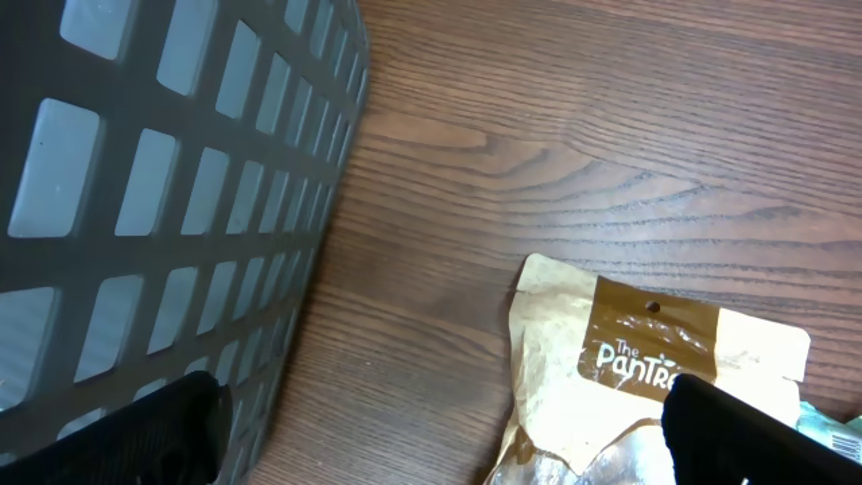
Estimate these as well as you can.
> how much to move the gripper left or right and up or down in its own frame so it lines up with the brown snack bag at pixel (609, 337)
Right by 9.9 cm, then down by 8.1 cm.
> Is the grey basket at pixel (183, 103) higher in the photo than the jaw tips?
Yes.
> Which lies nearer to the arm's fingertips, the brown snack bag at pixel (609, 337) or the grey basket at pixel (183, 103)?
The grey basket.
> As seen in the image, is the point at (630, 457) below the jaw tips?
Yes.
